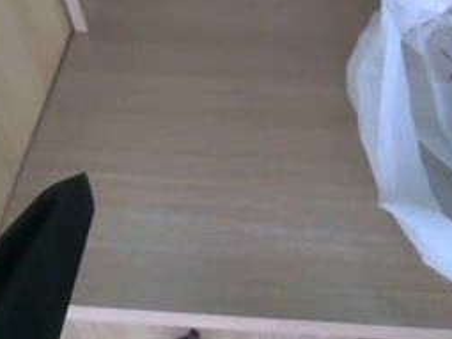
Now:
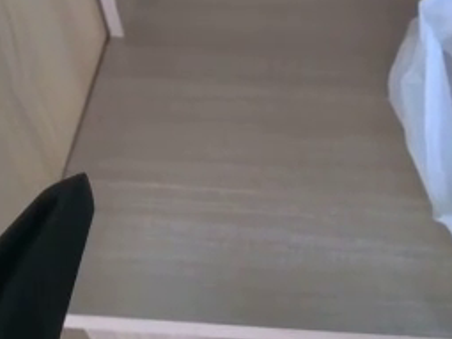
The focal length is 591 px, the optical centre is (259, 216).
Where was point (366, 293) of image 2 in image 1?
[314, 281]
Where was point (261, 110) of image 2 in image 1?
[220, 103]
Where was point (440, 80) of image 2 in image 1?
[389, 71]
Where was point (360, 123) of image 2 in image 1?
[318, 115]
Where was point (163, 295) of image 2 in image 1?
[115, 283]
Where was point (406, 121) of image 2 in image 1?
[358, 112]
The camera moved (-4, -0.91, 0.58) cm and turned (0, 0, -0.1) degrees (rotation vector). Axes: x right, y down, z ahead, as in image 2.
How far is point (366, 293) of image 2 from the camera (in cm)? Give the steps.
Same point in image 1: (314, 281)
Lens distortion: small
Without the rotation = (314, 281) rotated by (0, 0, 0.1) degrees = (314, 281)
Disparity in x = 314 − 366 = -52 px
Pixels from centre = 314 − 259 = 55 px
Depth = (focal length × move right − pixels from centre × move ahead) ÷ disparity = (591 × (-4) − 55 × 0.58) ÷ (-52) = (-2364 − 31.9) ÷ (-52) = -2395.9 ÷ (-52) = 46.1 cm
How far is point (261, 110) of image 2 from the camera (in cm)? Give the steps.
Same point in image 1: (220, 103)
Lens distortion: small
Without the rotation = (220, 103) rotated by (0, 0, 0.1) degrees = (220, 103)
Disparity in x = 220 − 261 = -41 px
Pixels from centre = 220 − 259 = -39 px
Depth = (focal length × move right − pixels from centre × move ahead) ÷ disparity = (591 × (-4) − (-39) × 0.58) ÷ (-41) = (-2364 − (-22.62)) ÷ (-41) = -2341.38 ÷ (-41) = 57.1 cm
